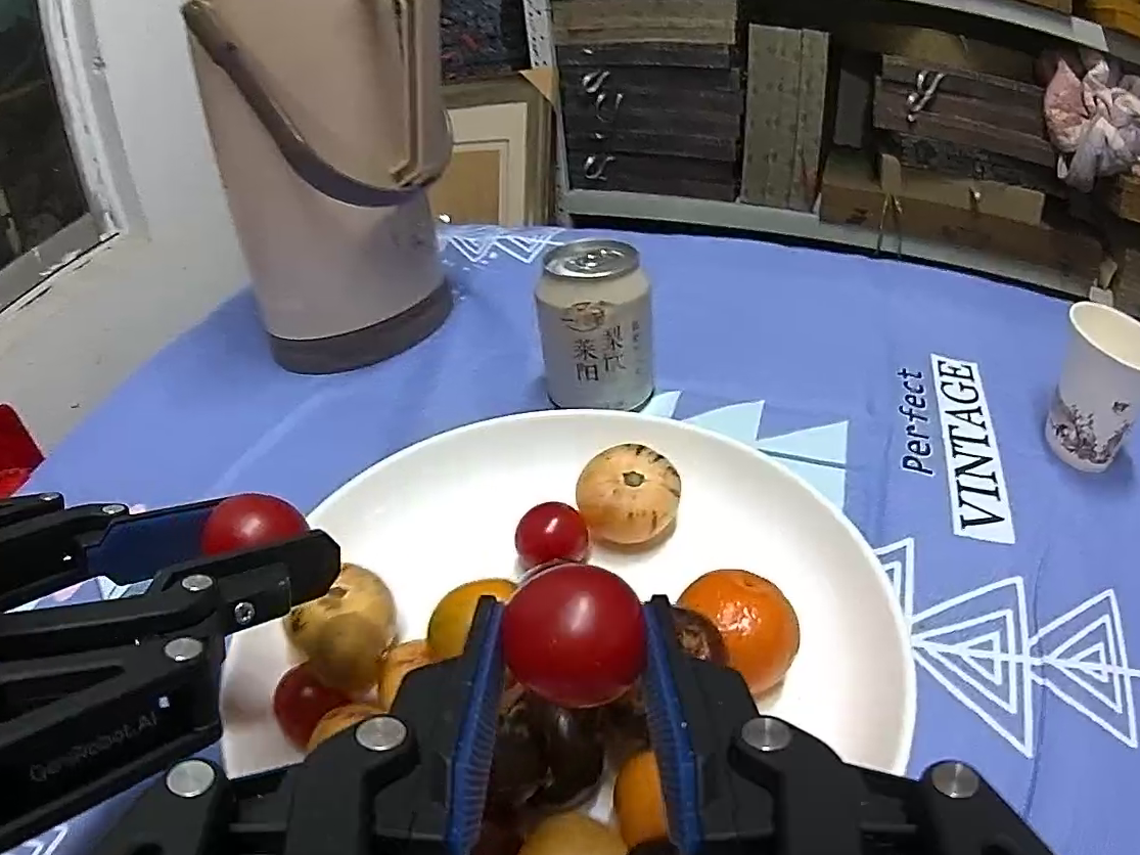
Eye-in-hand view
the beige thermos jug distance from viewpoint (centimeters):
30.1
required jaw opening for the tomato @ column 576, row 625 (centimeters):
2.5
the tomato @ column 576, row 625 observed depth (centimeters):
10.5
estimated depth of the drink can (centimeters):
31.7
